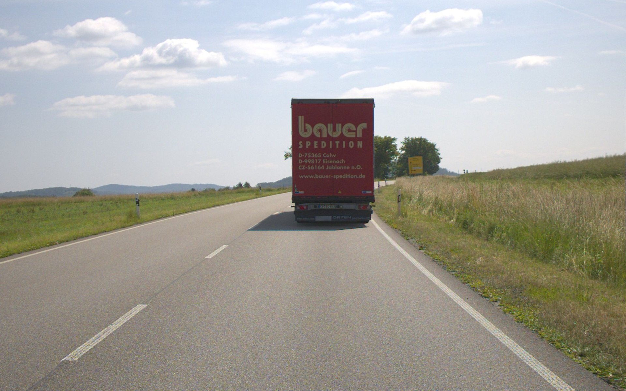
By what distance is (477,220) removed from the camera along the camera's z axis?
98.2ft

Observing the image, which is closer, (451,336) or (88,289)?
(451,336)

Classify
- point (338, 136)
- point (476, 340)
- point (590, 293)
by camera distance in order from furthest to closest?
1. point (338, 136)
2. point (590, 293)
3. point (476, 340)

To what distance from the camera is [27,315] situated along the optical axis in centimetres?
1269

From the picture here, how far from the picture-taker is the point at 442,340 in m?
10.6

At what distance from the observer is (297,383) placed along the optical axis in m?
8.36

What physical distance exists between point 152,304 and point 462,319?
3.82m

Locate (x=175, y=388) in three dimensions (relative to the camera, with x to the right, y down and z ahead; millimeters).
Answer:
(-996, 1437, 8200)

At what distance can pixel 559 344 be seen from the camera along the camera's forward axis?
1040 cm

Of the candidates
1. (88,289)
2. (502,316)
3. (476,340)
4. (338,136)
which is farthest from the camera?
(338,136)

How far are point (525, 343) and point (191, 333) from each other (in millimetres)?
3233

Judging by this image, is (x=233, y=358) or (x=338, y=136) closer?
(x=233, y=358)

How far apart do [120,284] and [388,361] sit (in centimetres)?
782

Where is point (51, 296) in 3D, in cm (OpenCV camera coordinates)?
(-349, 140, 1501)

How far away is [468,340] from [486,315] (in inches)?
78.4

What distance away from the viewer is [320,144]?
1325 inches

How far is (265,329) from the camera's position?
36.9ft

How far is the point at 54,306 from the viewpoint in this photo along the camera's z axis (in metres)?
13.6

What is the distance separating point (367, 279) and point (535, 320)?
5126mm

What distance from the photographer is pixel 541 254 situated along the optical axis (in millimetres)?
21272

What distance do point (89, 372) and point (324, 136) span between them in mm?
25114

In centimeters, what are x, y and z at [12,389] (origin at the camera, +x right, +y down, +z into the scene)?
(-218, 144, 817)

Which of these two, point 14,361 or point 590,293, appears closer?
point 14,361
